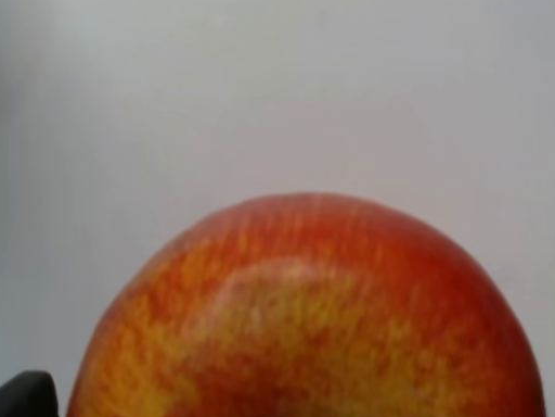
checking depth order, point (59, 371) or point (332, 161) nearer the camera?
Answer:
point (59, 371)
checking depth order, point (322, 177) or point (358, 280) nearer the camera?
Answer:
point (358, 280)
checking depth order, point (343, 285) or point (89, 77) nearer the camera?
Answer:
point (343, 285)
